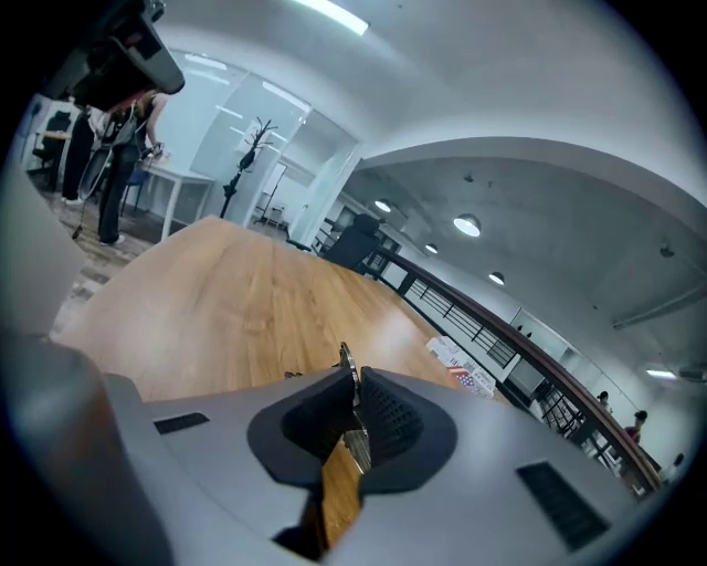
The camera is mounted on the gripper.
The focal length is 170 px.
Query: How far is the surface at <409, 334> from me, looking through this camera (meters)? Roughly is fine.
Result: 0.56 meters.
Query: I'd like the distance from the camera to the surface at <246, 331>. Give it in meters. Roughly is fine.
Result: 0.21 meters.
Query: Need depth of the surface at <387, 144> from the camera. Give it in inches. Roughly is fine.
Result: 86 inches.
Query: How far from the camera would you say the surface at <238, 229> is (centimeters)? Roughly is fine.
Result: 55 centimeters.
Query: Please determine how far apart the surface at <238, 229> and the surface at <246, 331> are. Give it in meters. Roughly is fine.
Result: 0.54 meters.
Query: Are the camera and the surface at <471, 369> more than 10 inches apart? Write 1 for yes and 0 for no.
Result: 1
